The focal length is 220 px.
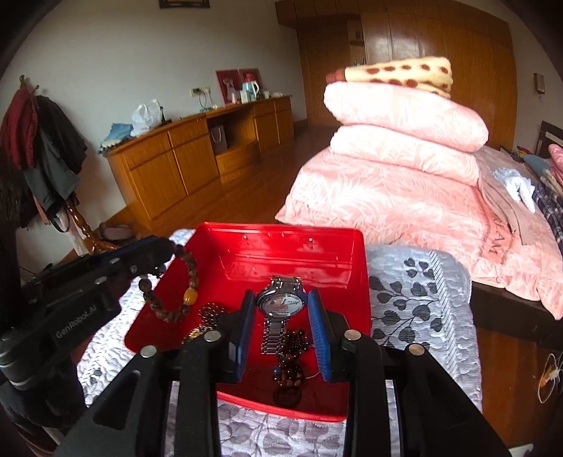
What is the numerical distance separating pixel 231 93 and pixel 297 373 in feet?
8.97

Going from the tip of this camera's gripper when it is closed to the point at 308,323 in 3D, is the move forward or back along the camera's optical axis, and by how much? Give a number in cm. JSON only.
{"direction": "forward", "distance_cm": 11.8}

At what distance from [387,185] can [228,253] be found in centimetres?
54.3

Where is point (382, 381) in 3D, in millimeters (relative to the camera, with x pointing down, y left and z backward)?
(44, -32, -52)

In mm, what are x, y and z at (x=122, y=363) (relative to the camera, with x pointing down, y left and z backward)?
(176, 226, -206)

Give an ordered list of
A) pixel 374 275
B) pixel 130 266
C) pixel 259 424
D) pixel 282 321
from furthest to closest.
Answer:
pixel 374 275 → pixel 259 424 → pixel 282 321 → pixel 130 266

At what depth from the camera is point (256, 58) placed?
216.4 centimetres

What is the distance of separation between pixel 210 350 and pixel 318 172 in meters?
0.72

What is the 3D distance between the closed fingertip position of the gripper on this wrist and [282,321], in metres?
0.02

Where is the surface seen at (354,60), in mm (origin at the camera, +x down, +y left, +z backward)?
(-2736, -1118, -2311)

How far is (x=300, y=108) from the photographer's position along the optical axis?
336.0 centimetres

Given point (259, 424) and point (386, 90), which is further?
point (386, 90)

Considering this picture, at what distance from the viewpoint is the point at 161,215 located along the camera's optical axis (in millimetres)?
1438

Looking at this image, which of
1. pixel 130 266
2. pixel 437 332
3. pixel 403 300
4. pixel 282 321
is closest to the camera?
pixel 130 266

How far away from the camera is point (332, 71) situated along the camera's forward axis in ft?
8.97

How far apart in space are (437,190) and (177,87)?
222.8 centimetres

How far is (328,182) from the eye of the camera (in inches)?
26.76

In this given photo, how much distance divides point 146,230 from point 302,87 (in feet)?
11.60

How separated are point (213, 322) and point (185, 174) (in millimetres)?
1560

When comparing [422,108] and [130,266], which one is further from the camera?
[422,108]

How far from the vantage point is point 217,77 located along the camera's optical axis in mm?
1839

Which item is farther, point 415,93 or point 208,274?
point 415,93

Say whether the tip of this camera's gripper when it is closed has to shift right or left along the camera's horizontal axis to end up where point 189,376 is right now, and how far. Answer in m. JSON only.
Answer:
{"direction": "left", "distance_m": 0.031}

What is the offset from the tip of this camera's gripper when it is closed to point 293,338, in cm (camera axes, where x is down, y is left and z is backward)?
(7.2, -1.2, -9.2)

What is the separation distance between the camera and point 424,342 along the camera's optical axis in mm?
197

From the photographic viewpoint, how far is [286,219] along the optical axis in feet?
2.67

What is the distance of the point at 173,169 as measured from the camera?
1.42 meters
